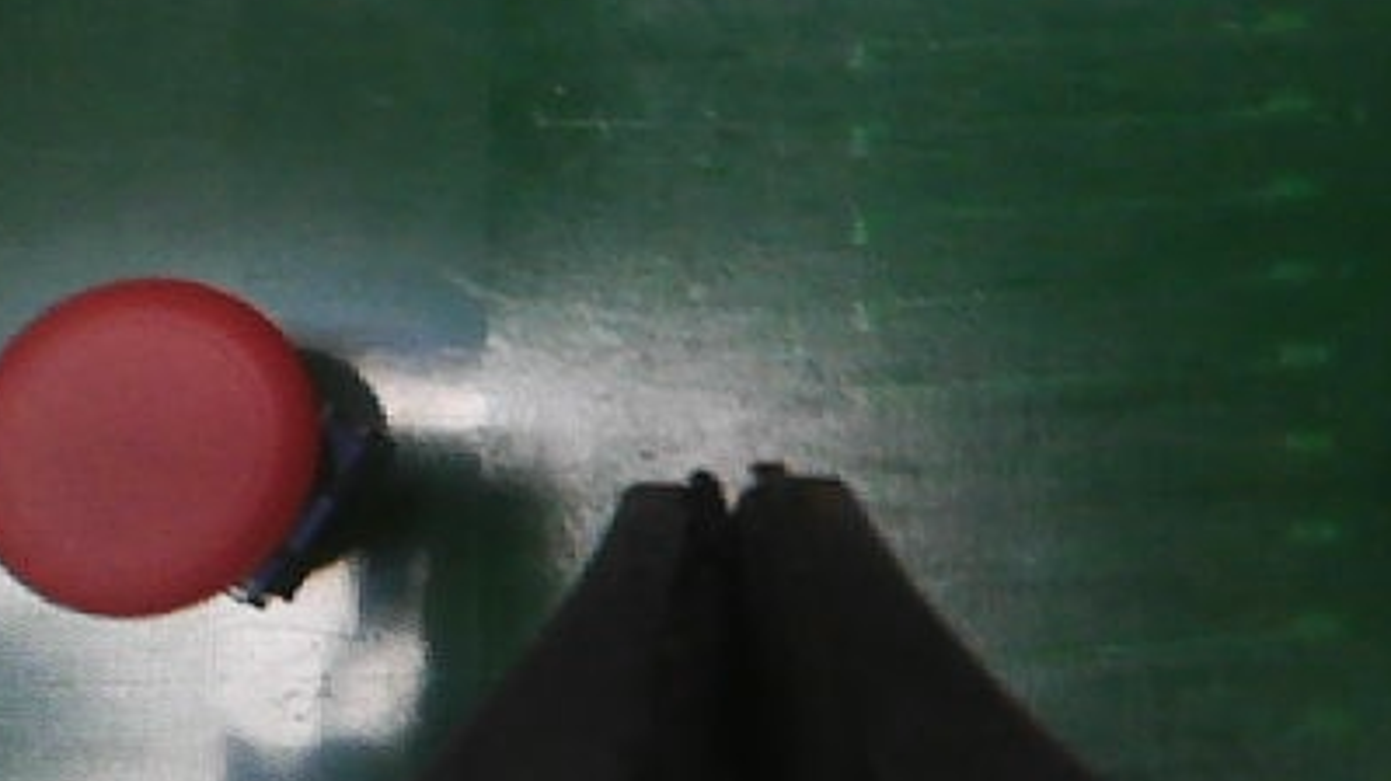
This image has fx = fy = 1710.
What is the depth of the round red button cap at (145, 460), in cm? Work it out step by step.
True size ~ 4.0 cm
Edges: (89, 290), (193, 601)
Size in the image = sqrt((193 - 89)**2 + (601 - 290)**2) = 328 px
Depth = focal length * true size / size in the image = 1710 * 4.0 / 328 = 20.9 cm
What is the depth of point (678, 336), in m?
0.28
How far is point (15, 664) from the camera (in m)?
0.25
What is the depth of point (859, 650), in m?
0.09
